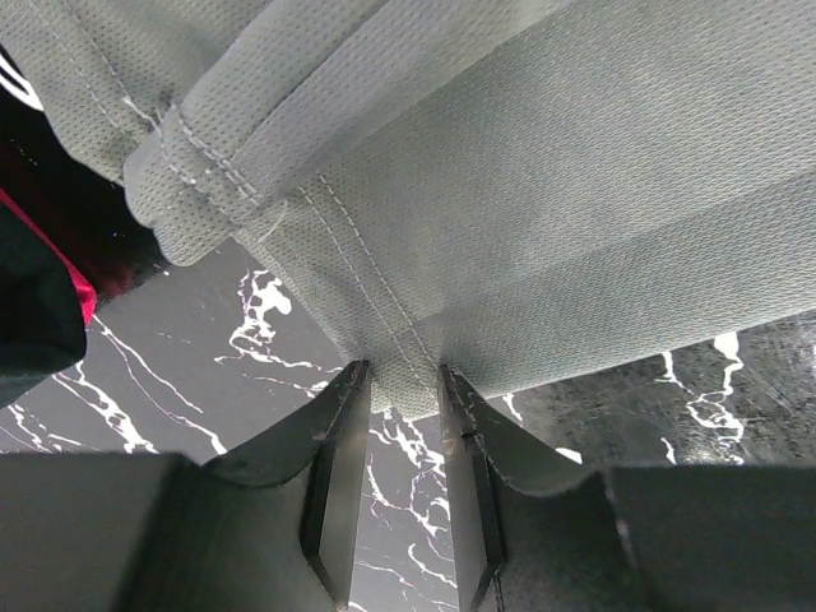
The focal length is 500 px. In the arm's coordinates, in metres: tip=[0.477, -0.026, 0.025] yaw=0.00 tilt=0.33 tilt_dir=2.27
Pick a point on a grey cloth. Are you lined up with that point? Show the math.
Grey cloth: pixel (576, 198)
Spot straight below the gripper: (404, 370)
Error right in the image ≈ 0.039 m
Error up in the image ≈ 0.058 m
Image right, in the arm's axes = (cos(yaw), sin(yaw)) = (cos(0.00), sin(0.00)) = (1.000, 0.000)
Image up, in the arm's axes = (-sin(yaw), cos(yaw)) = (0.000, 1.000)
Move = error right × image right + error up × image up = 0.039 × (1.000, 0.000) + 0.058 × (0.000, 1.000) = (0.039, 0.058) m
Goal = tip + move = (0.477, -0.026) + (0.039, 0.058) = (0.516, 0.032) m
Length of the move = √(0.039² + 0.058²) = 0.070 m
Lined up (within 0.02 m)? 0.070 ≥ 0.02, so no
